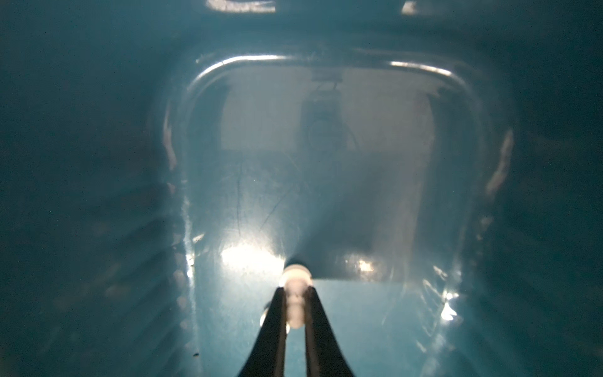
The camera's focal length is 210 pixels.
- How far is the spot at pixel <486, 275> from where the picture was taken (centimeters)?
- Approximately 8.7 cm
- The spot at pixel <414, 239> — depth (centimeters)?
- Approximately 9.4 cm
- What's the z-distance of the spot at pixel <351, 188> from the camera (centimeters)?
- Approximately 9.1 cm
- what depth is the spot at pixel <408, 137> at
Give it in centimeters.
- Approximately 8.3 cm
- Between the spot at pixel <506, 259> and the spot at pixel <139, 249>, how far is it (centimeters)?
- Approximately 14.7 cm
